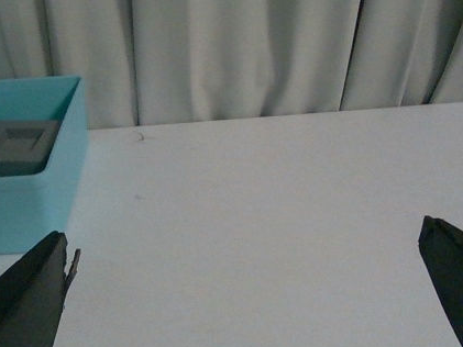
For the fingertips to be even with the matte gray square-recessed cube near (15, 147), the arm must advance thirty-four centimetres.
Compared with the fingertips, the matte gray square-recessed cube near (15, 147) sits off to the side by twenty-one centimetres left.
